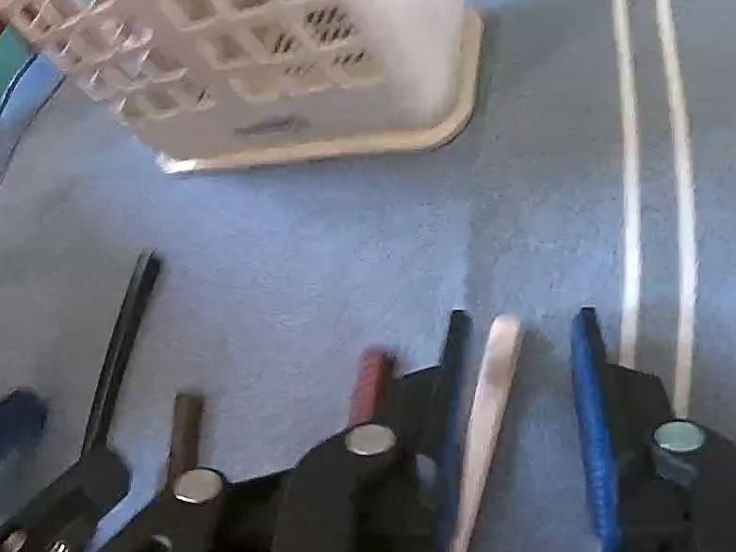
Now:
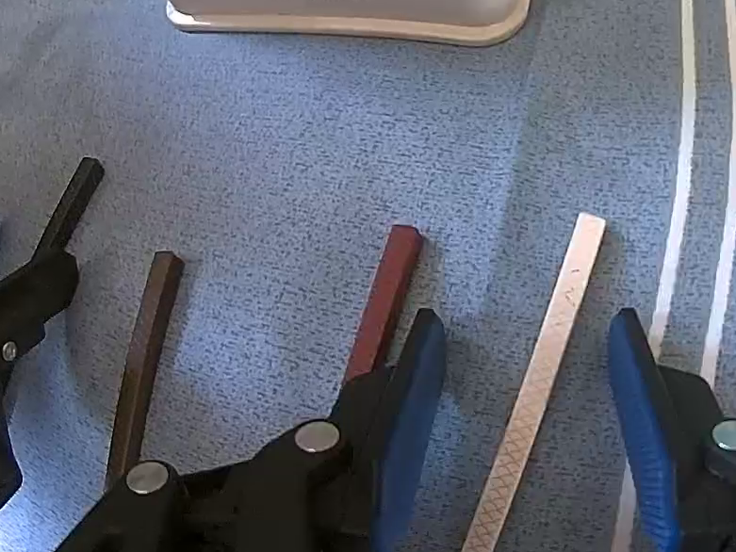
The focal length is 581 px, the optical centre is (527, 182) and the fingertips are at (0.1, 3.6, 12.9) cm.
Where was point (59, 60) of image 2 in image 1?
[70, 224]
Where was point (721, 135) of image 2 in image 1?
[666, 204]
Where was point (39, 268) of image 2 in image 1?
[87, 455]
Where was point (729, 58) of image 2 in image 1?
[671, 117]
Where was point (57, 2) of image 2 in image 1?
[60, 168]
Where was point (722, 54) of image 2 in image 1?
[662, 114]
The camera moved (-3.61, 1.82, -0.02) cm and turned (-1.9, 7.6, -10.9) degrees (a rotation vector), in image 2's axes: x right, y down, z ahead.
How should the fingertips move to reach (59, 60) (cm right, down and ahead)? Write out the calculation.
Same point in image 1: (70, 224)
Lens distortion: large, but it has little effect on this depth
Without the rotation = (70, 224) rotated by (1.9, -7.6, 10.9) degrees = (-68, 103)
Shift in x = -68 − 59 = -127 px
Pixels from centre = -68 − 527 = -595 px
Depth = (focal length × move right − pixels from centre × move ahead) ÷ shift = (581 × (-3.61) − (-595) × (-0.02)) ÷ (-127) = (-2097.41 − 11.9) ÷ (-127) = -2109.31 ÷ (-127) = 16.6 cm
Right of the camera ≈ -18.0 cm
Down from the camera ≈ -4.7 cm
From the fingertips = (right, down, depth) − fingertips = (-18.0, -4.7, 16.6) − (0.1, 3.6, 12.9) = (-18.1, -8.3, 3.7) cm
Is that point where the fingertips would close? no
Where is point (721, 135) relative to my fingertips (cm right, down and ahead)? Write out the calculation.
Same point in image 1: (666, 204)
Lens distortion: small
Without the rotation = (666, 204) rotated by (1.9, -7.6, 10.9) degrees = (582, 203)
Shift in x = 582 − 721 = -139 px
Pixels from centre = 582 − 527 = 55 px
Depth = (focal length × move right − pixels from centre × move ahead) ÷ shift = (581 × (-3.61) − 55 × (-0.02)) ÷ (-139) = (-2097.41 − (-1.1)) ÷ (-139) = -2096.31 ÷ (-139) = 15.1 cm
Right of the camera ≈ 5.3 cm
Down from the camera ≈ -1.3 cm
From the fingertips = (right, down, depth) − fingertips = (5.3, -1.3, 15.1) − (0.1, 3.6, 12.9) = (5.2, -4.9, 2.2) cm
Is that point where the fingertips would close? no
